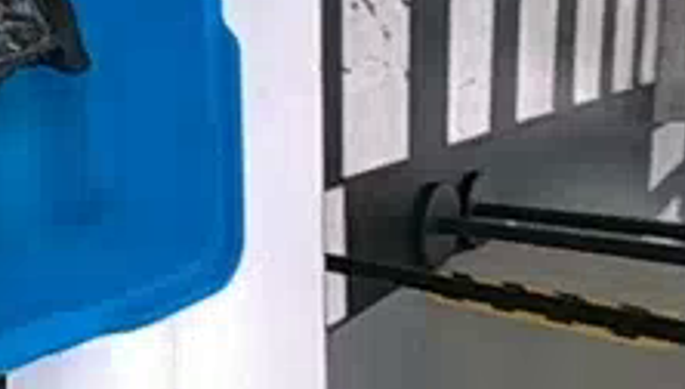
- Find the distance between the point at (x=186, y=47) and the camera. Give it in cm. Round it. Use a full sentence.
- The range from the camera to the point at (x=186, y=47) is 30 centimetres.
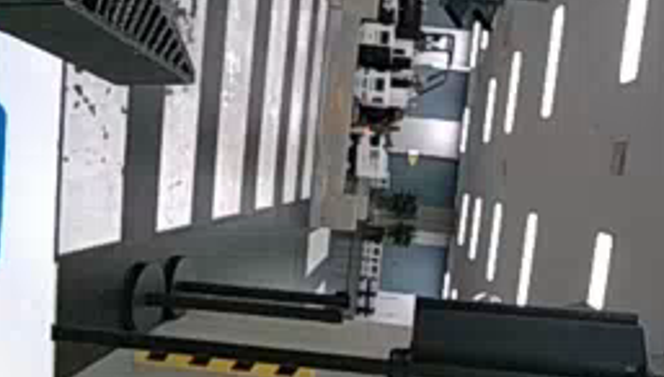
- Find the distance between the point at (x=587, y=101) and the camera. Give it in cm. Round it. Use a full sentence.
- The range from the camera to the point at (x=587, y=101) is 504 centimetres.
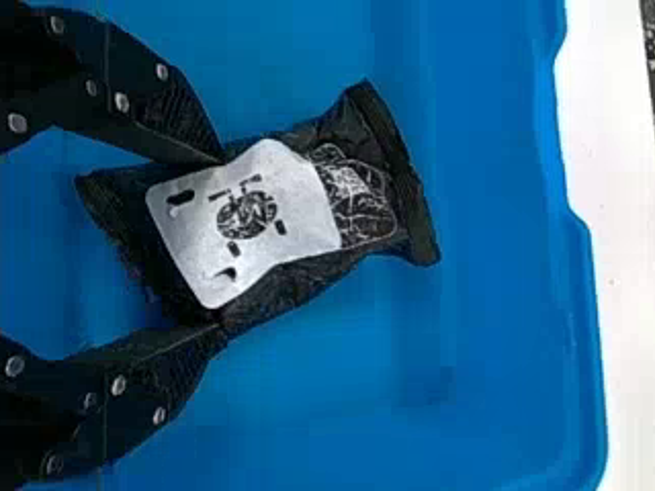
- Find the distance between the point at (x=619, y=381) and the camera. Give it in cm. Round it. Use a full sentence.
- The range from the camera to the point at (x=619, y=381) is 28 centimetres.
